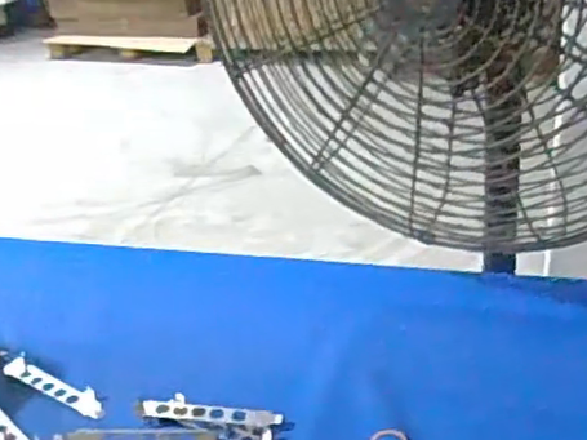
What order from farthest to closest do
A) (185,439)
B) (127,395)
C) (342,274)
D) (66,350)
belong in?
(342,274) → (66,350) → (127,395) → (185,439)

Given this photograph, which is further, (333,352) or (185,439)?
(333,352)

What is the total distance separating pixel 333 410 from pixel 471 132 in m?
0.325

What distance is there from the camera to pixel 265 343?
0.799 m

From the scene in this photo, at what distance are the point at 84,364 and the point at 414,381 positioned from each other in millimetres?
309

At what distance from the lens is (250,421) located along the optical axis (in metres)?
0.687

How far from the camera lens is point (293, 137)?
34.73 inches

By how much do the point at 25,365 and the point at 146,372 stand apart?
0.388ft

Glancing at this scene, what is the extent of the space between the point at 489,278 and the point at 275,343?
286 mm

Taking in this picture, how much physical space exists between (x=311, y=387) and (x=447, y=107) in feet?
1.036

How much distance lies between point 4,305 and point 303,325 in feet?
1.134

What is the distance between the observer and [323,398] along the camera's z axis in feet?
2.331

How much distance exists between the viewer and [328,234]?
2.811 m

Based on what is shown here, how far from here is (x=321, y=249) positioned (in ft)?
8.590

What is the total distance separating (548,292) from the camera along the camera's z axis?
2.882ft

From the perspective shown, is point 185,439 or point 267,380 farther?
point 267,380

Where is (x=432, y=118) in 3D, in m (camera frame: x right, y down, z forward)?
(0.145, -0.106, 0.847)

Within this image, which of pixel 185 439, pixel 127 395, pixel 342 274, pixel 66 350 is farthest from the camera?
pixel 342 274

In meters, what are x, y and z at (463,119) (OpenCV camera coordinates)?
(0.173, -0.102, 0.829)

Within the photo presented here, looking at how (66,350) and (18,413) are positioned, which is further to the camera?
(66,350)

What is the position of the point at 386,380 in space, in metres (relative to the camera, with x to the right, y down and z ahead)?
(0.084, 0.144, 0.736)

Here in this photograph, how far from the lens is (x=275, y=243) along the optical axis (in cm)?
273.6

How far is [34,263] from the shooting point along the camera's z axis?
1.026 m
